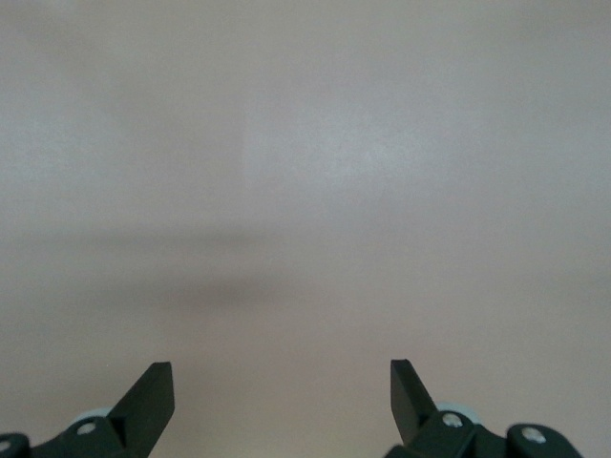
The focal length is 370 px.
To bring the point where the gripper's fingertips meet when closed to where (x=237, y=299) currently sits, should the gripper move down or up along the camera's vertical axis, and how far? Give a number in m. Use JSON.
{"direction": "down", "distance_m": 0.057}

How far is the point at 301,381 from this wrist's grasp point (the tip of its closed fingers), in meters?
0.525

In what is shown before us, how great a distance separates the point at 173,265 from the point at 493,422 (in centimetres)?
63.7

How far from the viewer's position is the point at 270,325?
63.4 cm

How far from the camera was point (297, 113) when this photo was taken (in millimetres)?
593

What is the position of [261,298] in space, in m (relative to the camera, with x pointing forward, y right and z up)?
(0.628, -0.079, -0.115)

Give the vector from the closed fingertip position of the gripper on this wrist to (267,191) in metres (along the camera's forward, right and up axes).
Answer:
(0.442, -0.055, 0.124)

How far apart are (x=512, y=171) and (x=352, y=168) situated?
27.0 cm

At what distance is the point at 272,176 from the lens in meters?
0.603

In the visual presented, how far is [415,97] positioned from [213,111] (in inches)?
12.85

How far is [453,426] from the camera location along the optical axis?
3.97 inches

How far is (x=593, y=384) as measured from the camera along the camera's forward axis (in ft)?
2.190

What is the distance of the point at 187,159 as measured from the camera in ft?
1.954

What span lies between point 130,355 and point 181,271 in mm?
174

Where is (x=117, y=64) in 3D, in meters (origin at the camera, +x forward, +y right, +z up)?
(0.574, -0.298, 0.261)

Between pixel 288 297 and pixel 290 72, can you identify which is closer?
pixel 290 72

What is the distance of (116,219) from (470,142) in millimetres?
595

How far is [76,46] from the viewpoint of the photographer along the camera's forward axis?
0.569 metres

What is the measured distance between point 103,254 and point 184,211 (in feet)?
0.505

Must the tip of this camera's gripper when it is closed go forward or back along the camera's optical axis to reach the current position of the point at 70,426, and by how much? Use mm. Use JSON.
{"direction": "back", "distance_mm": 57}

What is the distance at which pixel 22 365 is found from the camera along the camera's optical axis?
62.3 centimetres

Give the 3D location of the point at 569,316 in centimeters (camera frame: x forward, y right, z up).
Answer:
(65.0, 46.5, -15.3)

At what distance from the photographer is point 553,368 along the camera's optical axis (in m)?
0.662

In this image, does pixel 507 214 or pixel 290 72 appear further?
pixel 507 214
